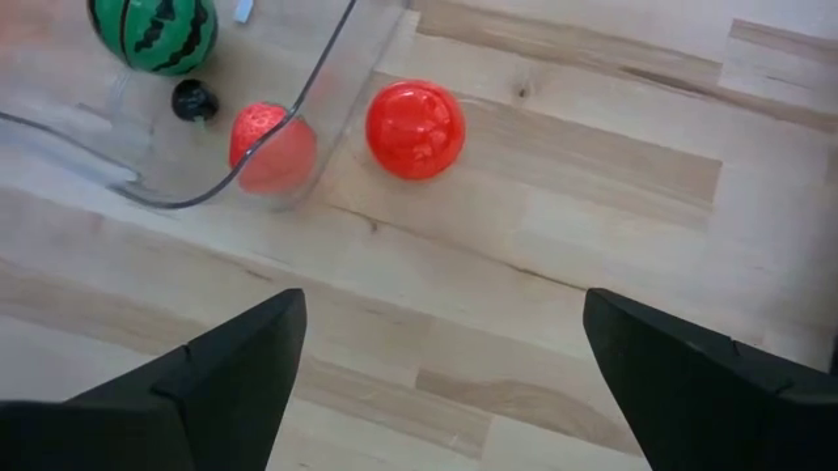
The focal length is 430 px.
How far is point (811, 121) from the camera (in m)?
0.247
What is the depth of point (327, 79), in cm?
26.4
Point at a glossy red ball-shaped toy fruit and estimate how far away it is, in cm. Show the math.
Position in the image: (414, 115)
Endpoints: (365, 130), (464, 130)
Size in pixels = 464 - 365 = 99 px
Physical size: about 5.2 cm
Distance from the camera = focal length * physical size / size in pixels = 430 * 5.2 / 99 = 22.6 cm
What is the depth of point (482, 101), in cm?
25.8
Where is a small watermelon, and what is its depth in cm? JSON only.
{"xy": [159, 33], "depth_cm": 21.6}
